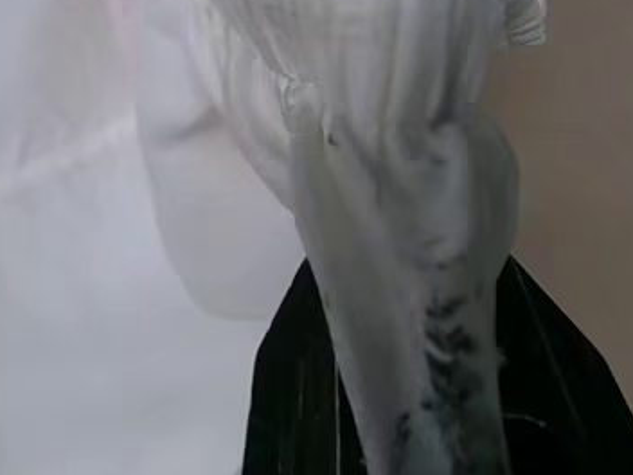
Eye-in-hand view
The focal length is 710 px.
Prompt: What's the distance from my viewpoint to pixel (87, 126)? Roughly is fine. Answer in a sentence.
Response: Pixel (87, 126) sits 28 centimeters from the camera.

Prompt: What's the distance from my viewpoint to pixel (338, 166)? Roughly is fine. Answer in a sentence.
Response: Pixel (338, 166) sits 6 centimeters from the camera.

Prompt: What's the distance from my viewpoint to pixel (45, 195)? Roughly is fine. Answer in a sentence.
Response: Pixel (45, 195) sits 27 centimeters from the camera.

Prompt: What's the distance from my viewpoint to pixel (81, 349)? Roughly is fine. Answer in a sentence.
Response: Pixel (81, 349) sits 24 centimeters from the camera.

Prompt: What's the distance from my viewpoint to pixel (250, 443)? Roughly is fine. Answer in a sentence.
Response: Pixel (250, 443) sits 6 centimeters from the camera.

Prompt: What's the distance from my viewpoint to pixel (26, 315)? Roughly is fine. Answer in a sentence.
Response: Pixel (26, 315) sits 25 centimeters from the camera.

